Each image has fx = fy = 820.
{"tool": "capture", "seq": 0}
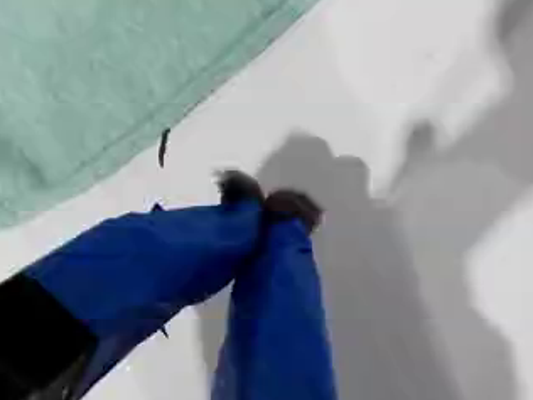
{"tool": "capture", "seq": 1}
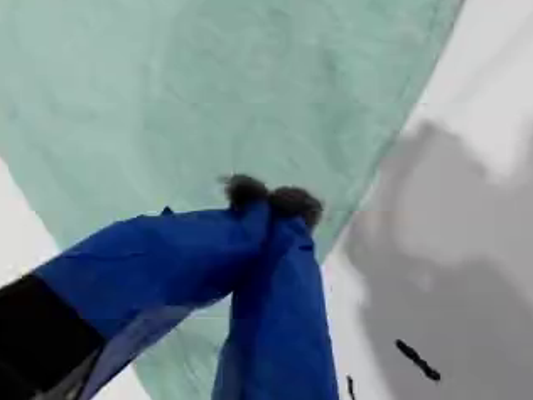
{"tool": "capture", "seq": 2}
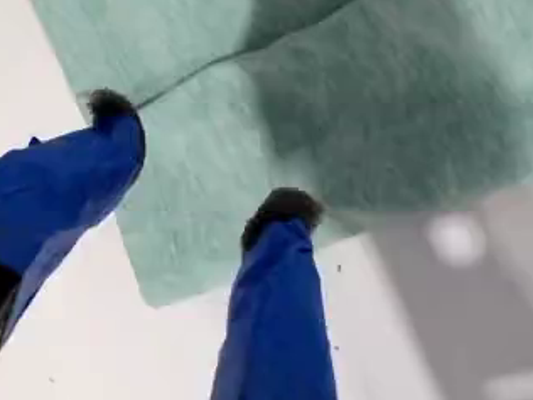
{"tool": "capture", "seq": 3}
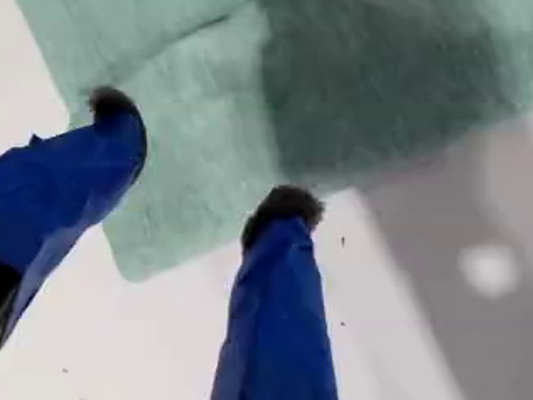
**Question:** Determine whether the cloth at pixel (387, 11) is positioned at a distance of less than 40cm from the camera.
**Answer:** Yes.

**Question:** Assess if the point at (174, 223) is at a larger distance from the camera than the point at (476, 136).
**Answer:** Yes.

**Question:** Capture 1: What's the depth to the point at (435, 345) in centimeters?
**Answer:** 23.6

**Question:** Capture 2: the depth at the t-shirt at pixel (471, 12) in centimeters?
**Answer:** 20.6

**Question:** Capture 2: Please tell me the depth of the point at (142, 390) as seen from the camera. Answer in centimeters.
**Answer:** 30.5

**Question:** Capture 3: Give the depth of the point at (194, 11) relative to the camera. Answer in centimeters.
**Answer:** 25.2

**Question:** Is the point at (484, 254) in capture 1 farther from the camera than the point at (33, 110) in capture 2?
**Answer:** No.

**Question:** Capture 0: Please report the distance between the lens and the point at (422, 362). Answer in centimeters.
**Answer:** 17.8

